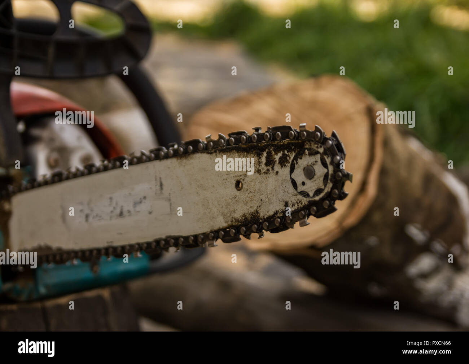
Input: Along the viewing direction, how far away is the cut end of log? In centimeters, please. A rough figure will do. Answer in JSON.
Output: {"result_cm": 90}
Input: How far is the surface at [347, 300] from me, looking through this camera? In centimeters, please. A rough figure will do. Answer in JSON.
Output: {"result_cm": 104}
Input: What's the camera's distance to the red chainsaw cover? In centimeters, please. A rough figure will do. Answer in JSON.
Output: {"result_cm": 75}
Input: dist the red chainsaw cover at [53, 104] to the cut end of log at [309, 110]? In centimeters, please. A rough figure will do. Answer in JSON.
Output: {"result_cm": 32}
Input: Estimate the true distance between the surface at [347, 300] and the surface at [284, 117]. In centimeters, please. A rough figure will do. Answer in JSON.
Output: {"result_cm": 30}
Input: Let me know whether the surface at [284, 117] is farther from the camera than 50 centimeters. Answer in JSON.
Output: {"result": true}
